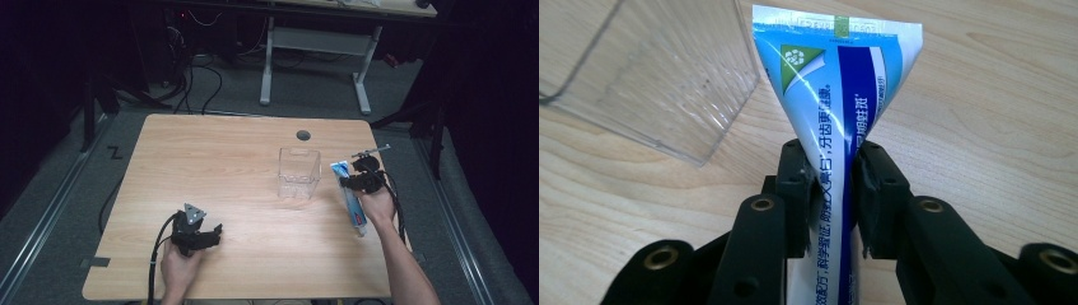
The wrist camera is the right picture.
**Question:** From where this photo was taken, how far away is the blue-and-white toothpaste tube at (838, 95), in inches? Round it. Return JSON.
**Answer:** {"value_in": 3}

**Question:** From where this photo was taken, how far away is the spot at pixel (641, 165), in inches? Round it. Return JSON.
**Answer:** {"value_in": 7}

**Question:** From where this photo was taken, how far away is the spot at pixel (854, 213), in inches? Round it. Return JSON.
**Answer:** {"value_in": 3}

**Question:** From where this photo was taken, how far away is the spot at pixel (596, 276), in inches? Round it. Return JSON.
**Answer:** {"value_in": 7}

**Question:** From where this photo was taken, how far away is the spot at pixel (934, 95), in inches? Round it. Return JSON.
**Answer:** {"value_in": 7}

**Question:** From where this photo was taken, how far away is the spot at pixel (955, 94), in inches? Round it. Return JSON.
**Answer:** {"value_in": 7}

